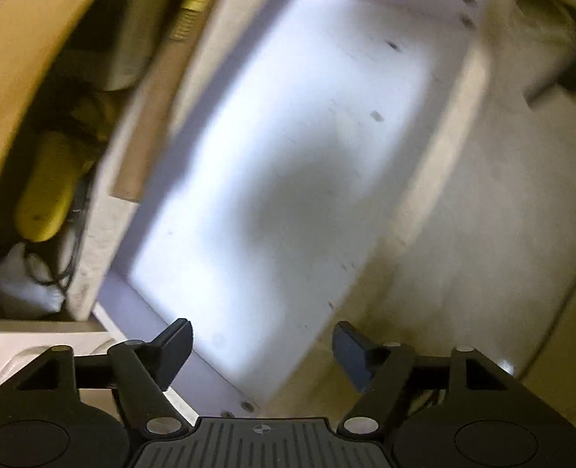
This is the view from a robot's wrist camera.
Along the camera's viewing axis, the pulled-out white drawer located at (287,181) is 296 millimetres out.
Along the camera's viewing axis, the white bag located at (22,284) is 216 millimetres out.
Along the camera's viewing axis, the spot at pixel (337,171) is 281 millimetres out.
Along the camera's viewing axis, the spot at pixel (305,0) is 320 millimetres out.
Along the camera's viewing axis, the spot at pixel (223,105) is 336 millimetres out.
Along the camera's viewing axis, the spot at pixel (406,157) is 262 millimetres out.
